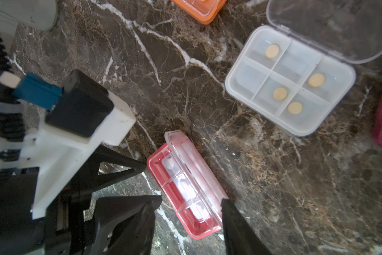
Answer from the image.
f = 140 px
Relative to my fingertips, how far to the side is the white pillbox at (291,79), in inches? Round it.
It comes to 4 in right.
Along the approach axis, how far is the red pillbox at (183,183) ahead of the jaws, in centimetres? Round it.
Close to 8 cm.
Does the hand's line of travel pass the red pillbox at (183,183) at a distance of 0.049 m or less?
No
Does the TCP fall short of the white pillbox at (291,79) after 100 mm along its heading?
No
